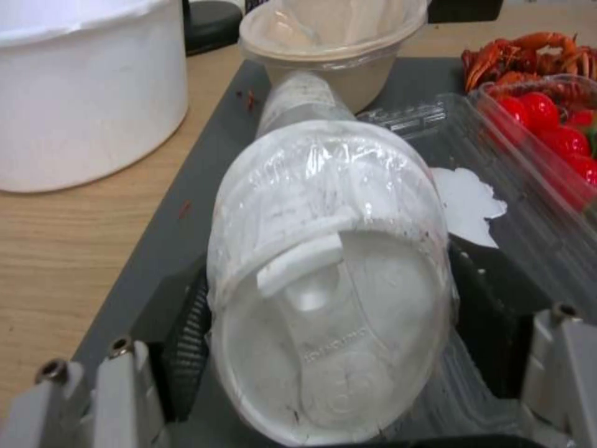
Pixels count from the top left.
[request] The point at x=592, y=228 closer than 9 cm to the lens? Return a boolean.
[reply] false
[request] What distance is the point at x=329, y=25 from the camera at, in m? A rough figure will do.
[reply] ~0.32 m
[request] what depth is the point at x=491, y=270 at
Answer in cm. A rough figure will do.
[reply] ~10 cm
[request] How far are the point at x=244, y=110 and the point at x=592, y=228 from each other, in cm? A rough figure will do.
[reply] ~27 cm
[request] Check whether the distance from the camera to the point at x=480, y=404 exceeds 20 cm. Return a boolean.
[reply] false
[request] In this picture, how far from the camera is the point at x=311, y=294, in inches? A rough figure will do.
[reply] ~4 in
